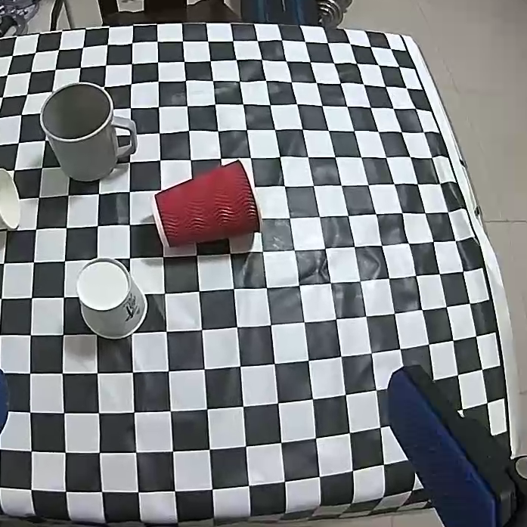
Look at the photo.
Q: Which half of the photo should I crop off to keep the grey mug, right or left?
A. left B. right
A: B
Q: Sweeping your gaze from the left side of the picture, which of the grey mug or the red ribbed cup would you notice earlier?
A. the red ribbed cup B. the grey mug
A: B
